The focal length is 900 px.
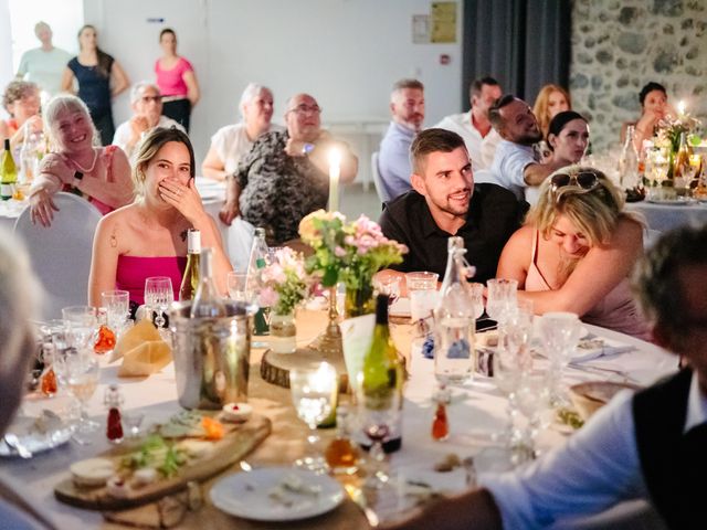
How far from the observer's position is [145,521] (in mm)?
1413

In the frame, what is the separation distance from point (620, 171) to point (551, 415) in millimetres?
3714

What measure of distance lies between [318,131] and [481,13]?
4.92 meters

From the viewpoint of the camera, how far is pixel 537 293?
9.16 ft

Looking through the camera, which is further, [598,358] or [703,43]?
[703,43]

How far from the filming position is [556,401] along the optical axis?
1926mm

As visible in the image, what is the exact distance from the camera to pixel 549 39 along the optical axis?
9.07m

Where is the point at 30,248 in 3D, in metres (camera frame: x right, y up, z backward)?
(-1.26, 0.06, -3.49)

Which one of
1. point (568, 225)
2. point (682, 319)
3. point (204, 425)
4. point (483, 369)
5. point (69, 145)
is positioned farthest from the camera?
point (69, 145)

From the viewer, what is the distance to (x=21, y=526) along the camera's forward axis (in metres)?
1.27

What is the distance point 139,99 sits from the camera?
650cm

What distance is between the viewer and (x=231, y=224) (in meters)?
5.41

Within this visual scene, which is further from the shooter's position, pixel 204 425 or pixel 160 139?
pixel 160 139

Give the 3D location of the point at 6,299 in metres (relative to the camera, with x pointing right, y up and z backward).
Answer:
(-0.50, -0.05, -1.28)

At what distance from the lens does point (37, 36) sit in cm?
976

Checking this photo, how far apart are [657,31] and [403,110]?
3.12m

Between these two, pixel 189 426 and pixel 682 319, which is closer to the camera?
pixel 682 319

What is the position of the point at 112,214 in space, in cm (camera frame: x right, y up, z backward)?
(-84, 17, -312)

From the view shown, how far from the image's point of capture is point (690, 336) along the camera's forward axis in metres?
1.35

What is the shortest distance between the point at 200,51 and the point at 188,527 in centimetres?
940

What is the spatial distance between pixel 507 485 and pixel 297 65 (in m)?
9.26

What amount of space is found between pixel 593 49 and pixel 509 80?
102cm

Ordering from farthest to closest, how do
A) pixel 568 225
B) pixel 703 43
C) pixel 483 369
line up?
pixel 703 43 → pixel 568 225 → pixel 483 369
